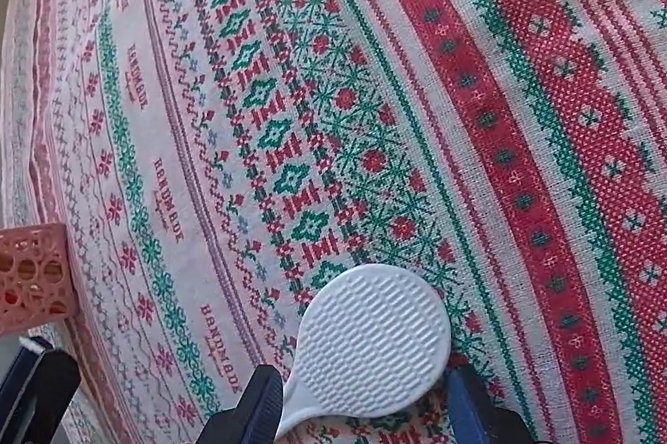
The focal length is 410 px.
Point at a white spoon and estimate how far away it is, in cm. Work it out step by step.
Pixel: (374, 333)
Edge pixels: (340, 275), (370, 416)
Size in the image = √((370 - 340)² + (416 - 275)²) = 144 px
True size ≈ 4.8 cm
Distance from the camera = focal length × true size / size in the image = 410 × 4.8 / 144 = 13.7 cm
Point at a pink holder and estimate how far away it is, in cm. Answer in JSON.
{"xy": [23, 293], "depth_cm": 20.1}
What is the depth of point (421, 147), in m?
0.12
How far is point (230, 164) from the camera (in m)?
0.15
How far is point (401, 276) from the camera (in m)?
0.13
